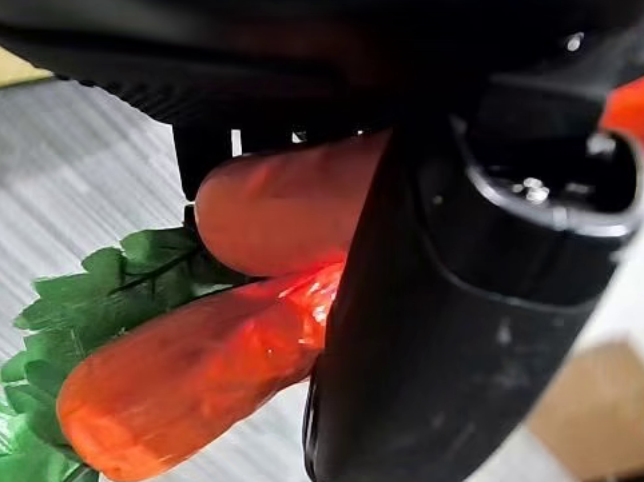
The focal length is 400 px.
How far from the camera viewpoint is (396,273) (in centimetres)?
6.3

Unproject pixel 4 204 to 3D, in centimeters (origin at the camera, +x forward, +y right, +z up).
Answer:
(75.1, -60.6, 6.9)

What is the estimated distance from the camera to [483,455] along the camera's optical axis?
0.075m

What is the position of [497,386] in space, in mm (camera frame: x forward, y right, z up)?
(65, 27, -23)

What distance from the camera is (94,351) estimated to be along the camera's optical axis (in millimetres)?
111

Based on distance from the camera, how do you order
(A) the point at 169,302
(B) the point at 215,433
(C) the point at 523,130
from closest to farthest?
(C) the point at 523,130, (B) the point at 215,433, (A) the point at 169,302

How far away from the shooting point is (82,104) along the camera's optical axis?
1044 millimetres

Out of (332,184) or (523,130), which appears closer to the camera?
(523,130)

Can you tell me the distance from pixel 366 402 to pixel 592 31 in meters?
0.064

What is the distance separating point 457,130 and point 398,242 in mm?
18

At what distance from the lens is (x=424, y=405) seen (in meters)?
0.069

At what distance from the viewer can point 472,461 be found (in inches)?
2.98

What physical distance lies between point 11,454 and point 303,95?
0.435 ft

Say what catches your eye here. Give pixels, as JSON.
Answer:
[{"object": "carrots", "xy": [206, 354]}]

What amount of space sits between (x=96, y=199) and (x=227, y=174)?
0.955m

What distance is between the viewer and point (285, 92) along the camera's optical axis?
6.3 cm

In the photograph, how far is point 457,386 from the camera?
0.066 metres

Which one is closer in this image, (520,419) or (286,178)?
(520,419)
